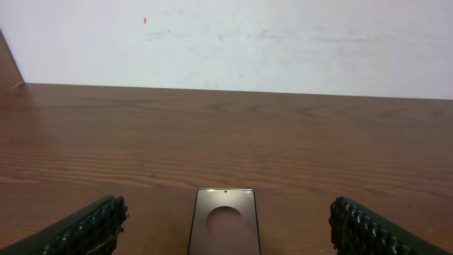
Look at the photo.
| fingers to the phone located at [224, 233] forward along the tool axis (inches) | 4.5 |
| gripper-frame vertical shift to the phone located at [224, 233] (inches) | down by 6.0 |
